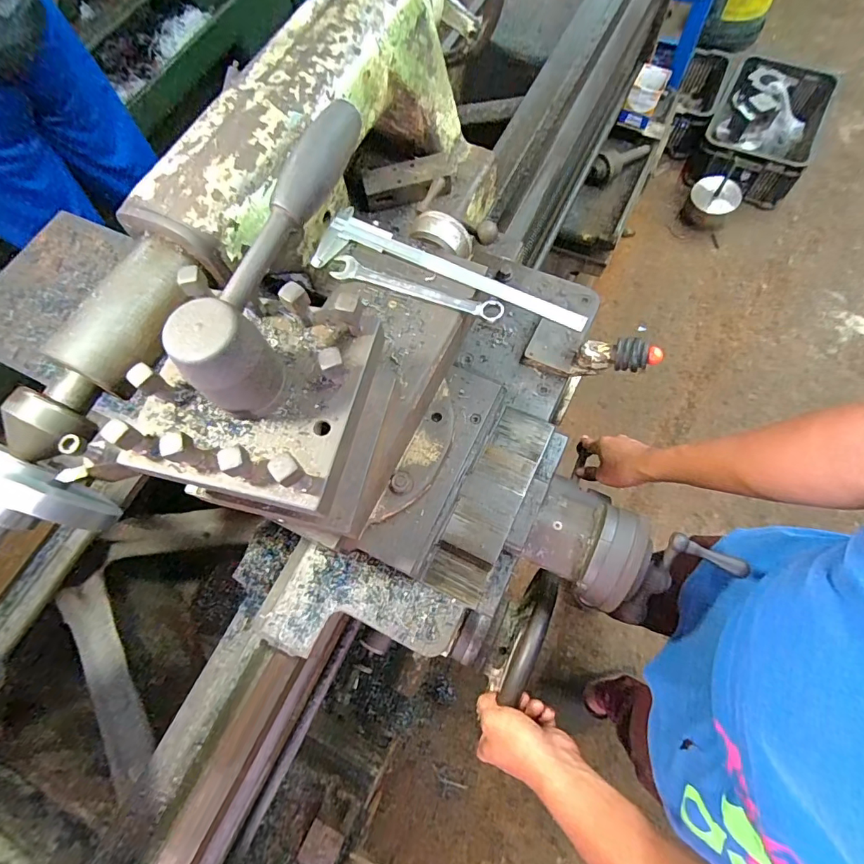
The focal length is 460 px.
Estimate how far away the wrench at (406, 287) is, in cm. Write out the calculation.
Edges: (335, 262), (504, 314)
Physical span across the line of sight ≈ 17.6 cm
Span in the image = √((504 - 335)² + (314 - 262)²) = 177 px
Depth = focal length · physical span / span in the image = 460 · 17.6 / 177 = 45.7 cm
